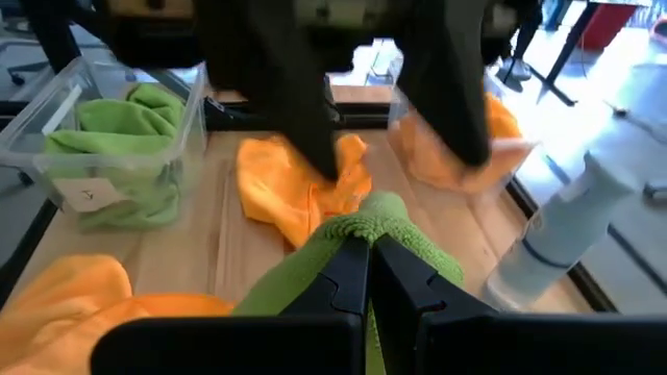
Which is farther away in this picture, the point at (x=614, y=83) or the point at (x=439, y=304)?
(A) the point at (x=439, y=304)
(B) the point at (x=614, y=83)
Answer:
(B) the point at (x=614, y=83)
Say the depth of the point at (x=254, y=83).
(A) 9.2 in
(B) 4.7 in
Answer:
(B) 4.7 in
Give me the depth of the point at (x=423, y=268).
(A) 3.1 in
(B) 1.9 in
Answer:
(A) 3.1 in
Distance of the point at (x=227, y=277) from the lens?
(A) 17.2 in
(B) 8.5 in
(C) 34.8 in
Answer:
(A) 17.2 in
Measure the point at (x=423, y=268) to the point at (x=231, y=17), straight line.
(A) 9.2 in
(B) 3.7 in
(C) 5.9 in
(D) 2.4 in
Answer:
(B) 3.7 in
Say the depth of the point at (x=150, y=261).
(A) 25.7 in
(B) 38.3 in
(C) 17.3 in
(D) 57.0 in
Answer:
(C) 17.3 in
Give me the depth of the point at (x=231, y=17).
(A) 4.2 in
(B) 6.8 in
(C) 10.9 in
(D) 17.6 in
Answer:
(A) 4.2 in
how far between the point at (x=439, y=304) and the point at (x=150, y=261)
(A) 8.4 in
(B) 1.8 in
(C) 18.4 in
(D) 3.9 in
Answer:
(C) 18.4 in
